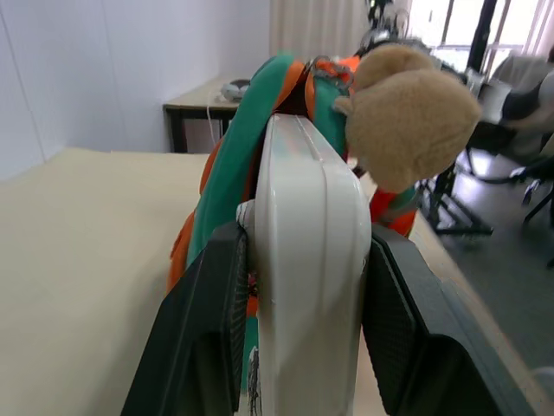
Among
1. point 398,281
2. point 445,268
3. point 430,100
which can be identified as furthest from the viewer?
point 445,268

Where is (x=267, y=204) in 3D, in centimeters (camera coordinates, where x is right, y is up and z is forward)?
(-0.2, 0.1, 7.8)

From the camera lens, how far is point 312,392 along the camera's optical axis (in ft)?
0.290

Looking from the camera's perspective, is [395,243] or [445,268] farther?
[445,268]

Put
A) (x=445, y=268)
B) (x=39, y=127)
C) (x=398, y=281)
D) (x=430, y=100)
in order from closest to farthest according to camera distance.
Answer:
(x=398, y=281)
(x=430, y=100)
(x=445, y=268)
(x=39, y=127)

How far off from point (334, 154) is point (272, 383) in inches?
2.62

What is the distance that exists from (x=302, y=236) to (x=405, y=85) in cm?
13.1

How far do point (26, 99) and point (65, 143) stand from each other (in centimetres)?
13.0

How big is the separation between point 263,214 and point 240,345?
0.095 ft

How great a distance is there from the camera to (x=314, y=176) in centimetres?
8.3

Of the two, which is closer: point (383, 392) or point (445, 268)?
point (383, 392)

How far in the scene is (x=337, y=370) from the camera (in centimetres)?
8.6

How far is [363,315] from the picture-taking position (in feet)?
0.274

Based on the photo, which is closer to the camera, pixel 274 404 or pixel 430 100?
pixel 274 404

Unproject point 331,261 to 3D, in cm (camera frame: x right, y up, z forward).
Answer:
(1.2, -1.1, 7.6)

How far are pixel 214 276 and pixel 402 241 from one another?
0.142 ft

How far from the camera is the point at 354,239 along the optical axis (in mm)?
76

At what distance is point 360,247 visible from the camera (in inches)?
3.00

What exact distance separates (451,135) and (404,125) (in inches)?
0.95

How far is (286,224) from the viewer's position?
0.249 feet

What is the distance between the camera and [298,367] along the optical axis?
0.085 meters

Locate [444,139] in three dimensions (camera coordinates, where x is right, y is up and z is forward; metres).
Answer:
(0.084, 0.035, 0.170)

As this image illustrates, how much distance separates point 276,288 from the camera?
77 mm
